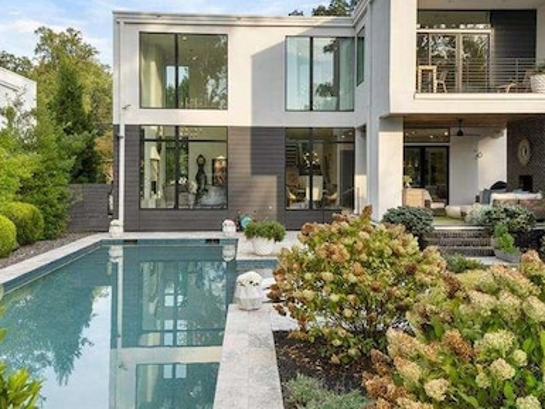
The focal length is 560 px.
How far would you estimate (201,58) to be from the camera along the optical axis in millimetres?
17875

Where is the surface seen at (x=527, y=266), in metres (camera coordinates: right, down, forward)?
(1.18, 0.29, 2.55)

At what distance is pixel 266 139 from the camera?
58.9 ft

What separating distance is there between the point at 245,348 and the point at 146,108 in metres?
13.3

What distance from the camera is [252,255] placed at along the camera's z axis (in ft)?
42.7

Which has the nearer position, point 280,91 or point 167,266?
point 167,266

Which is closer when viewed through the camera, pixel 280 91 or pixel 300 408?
pixel 300 408

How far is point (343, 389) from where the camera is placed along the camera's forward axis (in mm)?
4471

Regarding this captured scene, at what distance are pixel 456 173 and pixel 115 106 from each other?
11.1m

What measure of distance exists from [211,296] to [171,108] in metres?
9.64

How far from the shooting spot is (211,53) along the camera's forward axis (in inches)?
703

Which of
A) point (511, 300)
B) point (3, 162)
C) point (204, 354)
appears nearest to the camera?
point (511, 300)

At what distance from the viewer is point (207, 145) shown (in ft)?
58.9

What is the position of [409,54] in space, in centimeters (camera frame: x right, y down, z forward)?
(306, -334, 1226)

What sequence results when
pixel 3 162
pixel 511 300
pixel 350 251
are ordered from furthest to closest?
pixel 3 162, pixel 350 251, pixel 511 300

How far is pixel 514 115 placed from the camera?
13352mm

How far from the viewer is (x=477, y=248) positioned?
40.6 feet

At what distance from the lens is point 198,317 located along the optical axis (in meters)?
8.22

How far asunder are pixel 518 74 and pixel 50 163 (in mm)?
12977

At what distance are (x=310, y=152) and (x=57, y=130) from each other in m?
7.83

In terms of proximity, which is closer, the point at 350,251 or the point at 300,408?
the point at 300,408

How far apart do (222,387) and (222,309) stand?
414cm

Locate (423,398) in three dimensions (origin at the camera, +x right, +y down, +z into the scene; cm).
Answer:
(63, 81, 232)
